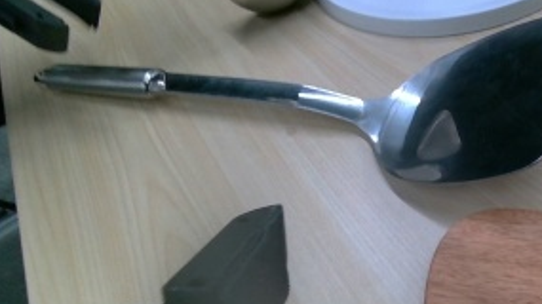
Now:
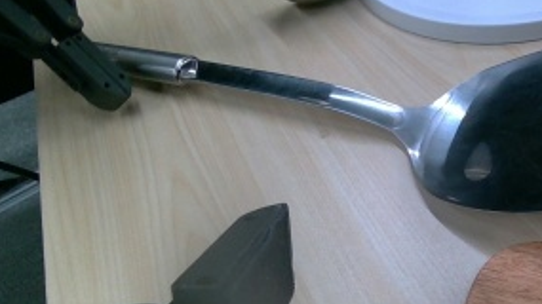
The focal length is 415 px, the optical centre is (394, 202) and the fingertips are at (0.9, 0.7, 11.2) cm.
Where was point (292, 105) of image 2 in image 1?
[259, 107]
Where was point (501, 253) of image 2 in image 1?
[459, 222]
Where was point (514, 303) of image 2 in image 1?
[474, 266]
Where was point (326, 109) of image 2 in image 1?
[292, 108]
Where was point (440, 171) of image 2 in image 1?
[399, 155]
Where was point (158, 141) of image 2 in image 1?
[131, 152]
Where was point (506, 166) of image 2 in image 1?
[459, 143]
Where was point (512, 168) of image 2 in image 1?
[464, 144]
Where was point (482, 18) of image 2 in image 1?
[433, 12]
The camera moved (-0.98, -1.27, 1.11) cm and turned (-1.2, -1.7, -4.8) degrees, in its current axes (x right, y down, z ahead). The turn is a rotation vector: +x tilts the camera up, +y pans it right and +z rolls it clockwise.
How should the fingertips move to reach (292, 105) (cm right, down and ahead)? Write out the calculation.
In image 1: (259, 107)
Lens distortion: small
Without the rotation = (259, 107) rotated by (1.2, 1.7, 4.8) degrees = (281, 88)
Disparity in y = 88 − 105 = -17 px
Pixels from centre = 88 − 202 = -114 px
Depth = (focal length × move down − pixels from centre × move ahead) ÷ disparity = (415 × (-1.27) − (-114) × 1.11) ÷ (-17) = (-527.05 − (-126.54)) ÷ (-17) = -400.51 ÷ (-17) = 23.6 cm
Right of the camera = (x − centre x) × depth ÷ focal length = (292 − 394) × 23.6 ÷ 415 = -5.8 cm
Down from the camera = (y − centre y) × depth ÷ focal length = (105 − 202) × 23.6 ÷ 415 = -5.5 cm
Offset = (right, down, depth) − fingertips = (-5.8, -5.5, 23.6) − (0.9, 0.7, 11.2) = (-6.7, -6.2, 12.4) cm
Between the fingers? no
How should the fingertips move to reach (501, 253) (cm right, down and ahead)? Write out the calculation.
In image 1: (459, 222)
Lens distortion: small
Without the rotation = (459, 222) rotated by (1.2, 1.7, 4.8) degrees = (470, 219)
Disparity in y = 219 − 253 = -34 px
Pixels from centre = 219 − 202 = 17 px
Depth = (focal length × move down − pixels from centre × move ahead) ÷ disparity = (415 × (-1.27) − 17 × 1.11) ÷ (-34) = (-527.05 − 18.87) ÷ (-34) = -545.92 ÷ (-34) = 16.1 cm
Right of the camera = (x − centre x) × depth ÷ focal length = (501 − 394) × 16.1 ÷ 415 = 4.2 cm
Down from the camera = (y − centre y) × depth ÷ focal length = (253 − 202) × 16.1 ÷ 415 = 2.0 cm
Offset = (right, down, depth) − fingertips = (4.2, 2.0, 16.1) − (0.9, 0.7, 11.2) = (3.3, 1.3, 4.9) cm
Between the fingers? no
